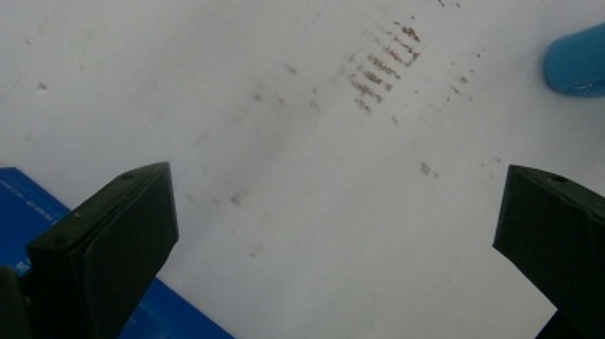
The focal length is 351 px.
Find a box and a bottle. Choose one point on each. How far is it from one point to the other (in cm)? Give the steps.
Box: at (8, 200), depth: about 20.4 cm
Bottle: at (594, 55), depth: about 23.0 cm
Offset in the image plane: about 37.9 cm
Depth offset = 23.0 - 20.4 = 2.6 cm
Total distance = sqrt(offset in the image plane^2 + depth offset^2) = sqrt(37.9^2 + 2.6^2) = 38.0 cm
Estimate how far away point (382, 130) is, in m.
0.263
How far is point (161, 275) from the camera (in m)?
0.249
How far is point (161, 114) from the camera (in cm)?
24.7
